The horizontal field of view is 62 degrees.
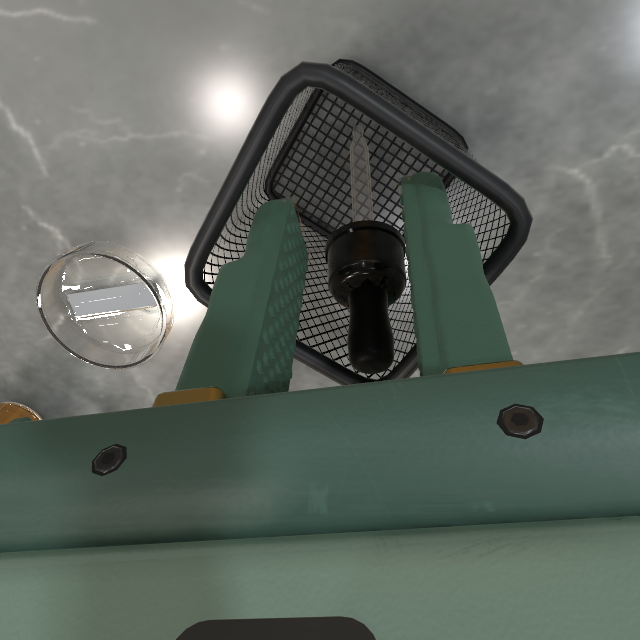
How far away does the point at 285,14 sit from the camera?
0.19 meters

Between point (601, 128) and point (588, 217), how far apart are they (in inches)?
1.35

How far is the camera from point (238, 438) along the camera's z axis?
6.6 cm

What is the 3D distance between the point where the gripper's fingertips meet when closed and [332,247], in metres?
0.01

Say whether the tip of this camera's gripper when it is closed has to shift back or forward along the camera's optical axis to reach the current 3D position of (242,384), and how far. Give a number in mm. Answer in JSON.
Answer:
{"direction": "back", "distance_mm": 57}

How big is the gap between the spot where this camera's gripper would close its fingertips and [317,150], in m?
0.07

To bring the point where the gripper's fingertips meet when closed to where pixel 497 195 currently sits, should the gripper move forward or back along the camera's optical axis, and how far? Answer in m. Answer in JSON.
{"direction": "back", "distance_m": 0.028}

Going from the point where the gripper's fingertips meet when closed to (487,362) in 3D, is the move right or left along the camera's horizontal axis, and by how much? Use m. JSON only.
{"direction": "right", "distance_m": 0.017}

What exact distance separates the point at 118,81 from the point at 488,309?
0.18 m

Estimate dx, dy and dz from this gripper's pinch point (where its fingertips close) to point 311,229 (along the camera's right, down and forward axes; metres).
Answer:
(-0.013, -0.010, 0.080)

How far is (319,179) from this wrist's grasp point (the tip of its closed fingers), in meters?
0.08

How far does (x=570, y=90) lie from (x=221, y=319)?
16.3 centimetres

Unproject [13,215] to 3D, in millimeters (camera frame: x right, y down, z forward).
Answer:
(-140, -48, 243)

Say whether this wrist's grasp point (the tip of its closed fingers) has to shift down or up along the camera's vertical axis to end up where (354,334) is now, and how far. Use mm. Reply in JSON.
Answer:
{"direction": "down", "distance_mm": 33}

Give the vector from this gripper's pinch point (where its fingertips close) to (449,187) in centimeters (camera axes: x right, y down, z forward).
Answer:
(4.3, -2.5, 6.5)

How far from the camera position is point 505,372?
0.06 metres

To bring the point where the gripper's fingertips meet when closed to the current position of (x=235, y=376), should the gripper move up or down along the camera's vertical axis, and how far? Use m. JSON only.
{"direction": "down", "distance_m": 0.039}

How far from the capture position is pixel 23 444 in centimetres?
7.4

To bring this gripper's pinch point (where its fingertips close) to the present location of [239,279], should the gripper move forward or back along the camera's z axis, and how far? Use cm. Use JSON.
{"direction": "back", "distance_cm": 3.2}

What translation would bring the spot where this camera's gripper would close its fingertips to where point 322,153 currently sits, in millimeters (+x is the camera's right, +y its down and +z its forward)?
(-8, -38, 64)
